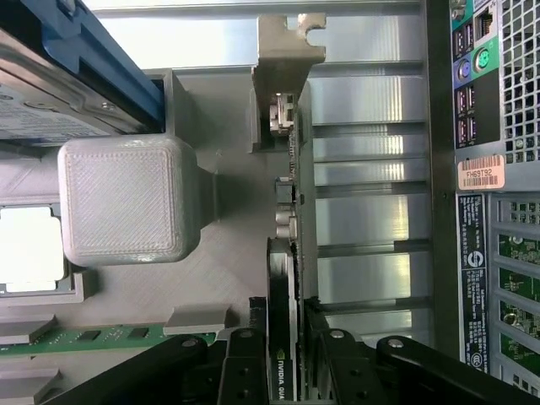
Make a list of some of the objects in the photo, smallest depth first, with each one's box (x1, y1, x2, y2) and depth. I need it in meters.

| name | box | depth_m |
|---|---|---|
| gray plastic block | [58, 134, 201, 267] | 0.071 |
| gray plastic block | [0, 315, 56, 345] | 0.191 |
| green memory module | [0, 324, 215, 357] | 0.196 |
| gray plastic block | [164, 304, 235, 336] | 0.200 |

